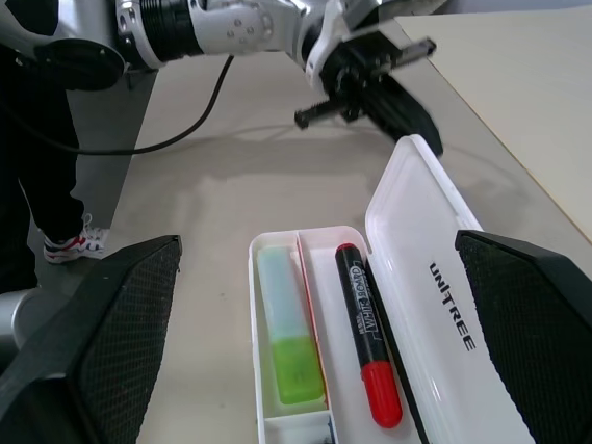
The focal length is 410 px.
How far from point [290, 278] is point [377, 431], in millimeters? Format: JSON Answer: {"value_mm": 115}
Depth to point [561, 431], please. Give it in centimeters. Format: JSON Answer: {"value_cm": 7}
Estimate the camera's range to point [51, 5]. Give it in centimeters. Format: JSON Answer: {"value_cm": 28}
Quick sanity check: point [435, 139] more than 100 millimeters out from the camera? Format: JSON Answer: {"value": true}
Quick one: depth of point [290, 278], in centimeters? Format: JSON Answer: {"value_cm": 30}
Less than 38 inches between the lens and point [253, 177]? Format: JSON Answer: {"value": true}
